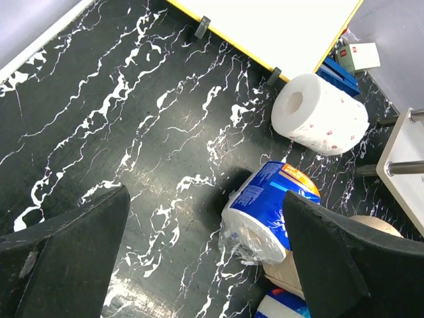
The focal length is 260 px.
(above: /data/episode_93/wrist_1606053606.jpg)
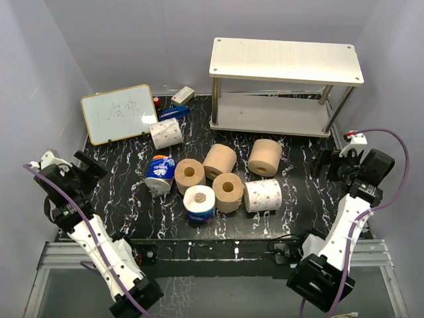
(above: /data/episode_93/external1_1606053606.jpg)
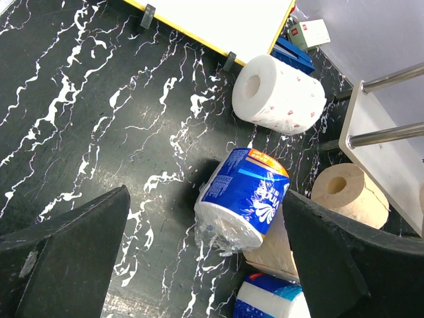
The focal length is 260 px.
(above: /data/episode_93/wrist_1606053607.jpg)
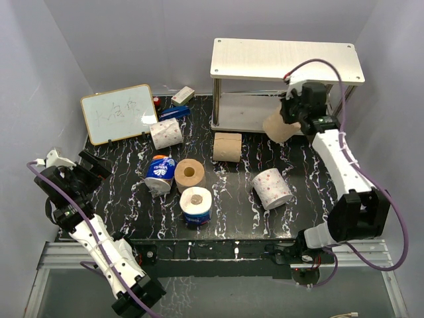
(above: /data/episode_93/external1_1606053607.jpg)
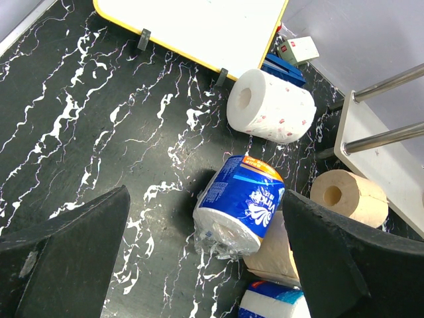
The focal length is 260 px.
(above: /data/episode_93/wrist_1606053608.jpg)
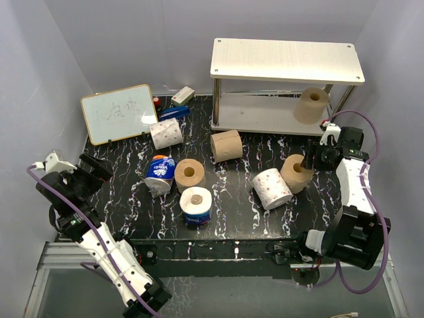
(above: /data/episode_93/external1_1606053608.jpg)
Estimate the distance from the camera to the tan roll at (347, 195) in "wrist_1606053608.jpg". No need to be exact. approximately 19 inches
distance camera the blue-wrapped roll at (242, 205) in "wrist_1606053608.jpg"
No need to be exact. approximately 13 inches
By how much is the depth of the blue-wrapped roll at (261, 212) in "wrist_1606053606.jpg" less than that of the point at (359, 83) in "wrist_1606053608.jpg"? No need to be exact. 14 inches
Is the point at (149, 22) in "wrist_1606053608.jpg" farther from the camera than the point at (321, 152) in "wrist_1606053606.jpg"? nope
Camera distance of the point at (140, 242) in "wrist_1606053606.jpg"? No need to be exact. approximately 14 inches
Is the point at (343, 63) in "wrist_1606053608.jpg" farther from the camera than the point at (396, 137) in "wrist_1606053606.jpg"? yep
